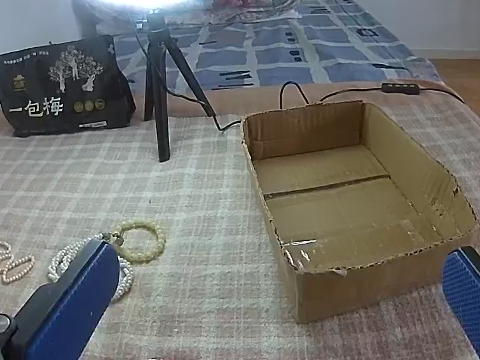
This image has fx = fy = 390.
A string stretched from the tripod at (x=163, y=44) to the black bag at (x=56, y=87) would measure 8.2 in.
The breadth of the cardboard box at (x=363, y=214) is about 7.4 in.
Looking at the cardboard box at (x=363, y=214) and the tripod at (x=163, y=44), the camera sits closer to the cardboard box.
